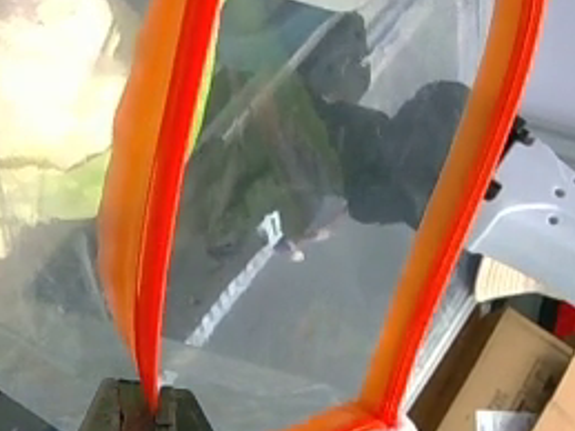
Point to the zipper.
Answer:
(500,78)

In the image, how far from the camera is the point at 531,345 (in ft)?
4.70

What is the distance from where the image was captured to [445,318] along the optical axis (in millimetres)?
1029

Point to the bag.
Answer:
(12, 256)

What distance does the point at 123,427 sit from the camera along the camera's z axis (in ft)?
0.36

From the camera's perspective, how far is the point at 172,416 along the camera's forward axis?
0.383 feet

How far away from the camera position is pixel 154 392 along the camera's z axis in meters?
0.13

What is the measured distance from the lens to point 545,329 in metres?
1.45

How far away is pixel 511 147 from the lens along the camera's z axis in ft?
1.77
